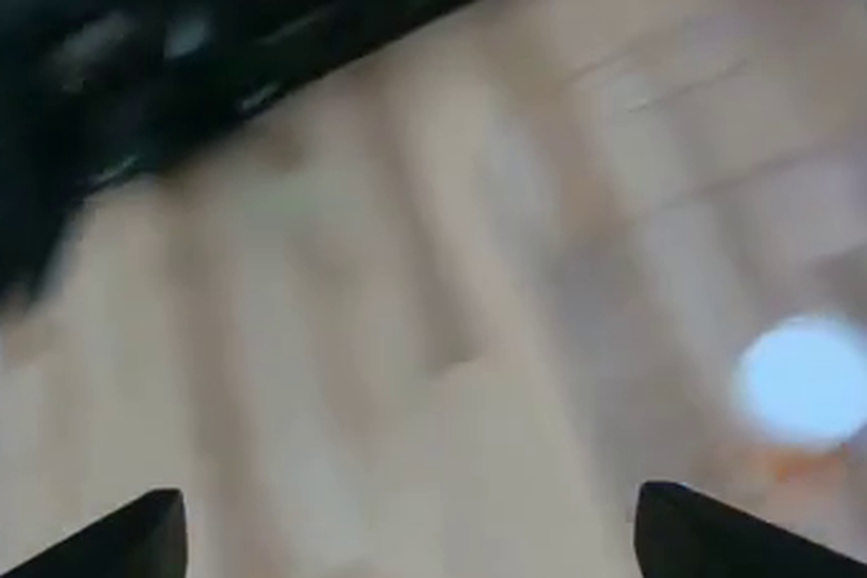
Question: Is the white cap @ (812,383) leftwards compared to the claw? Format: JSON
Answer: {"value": false}

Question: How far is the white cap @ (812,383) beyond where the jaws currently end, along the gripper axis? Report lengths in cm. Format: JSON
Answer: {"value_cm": 17.0}

